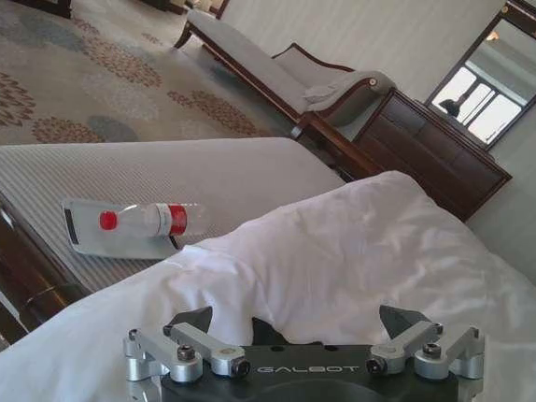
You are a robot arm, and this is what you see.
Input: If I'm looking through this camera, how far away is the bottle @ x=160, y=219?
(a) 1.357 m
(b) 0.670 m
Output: b
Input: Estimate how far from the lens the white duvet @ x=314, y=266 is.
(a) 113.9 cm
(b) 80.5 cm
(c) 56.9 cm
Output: c
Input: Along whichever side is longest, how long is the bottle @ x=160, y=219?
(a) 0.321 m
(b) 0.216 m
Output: b
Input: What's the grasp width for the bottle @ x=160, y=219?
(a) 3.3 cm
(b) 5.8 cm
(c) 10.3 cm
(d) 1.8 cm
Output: b
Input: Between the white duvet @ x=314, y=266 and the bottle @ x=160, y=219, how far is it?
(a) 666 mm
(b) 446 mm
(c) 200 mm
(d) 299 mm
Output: d
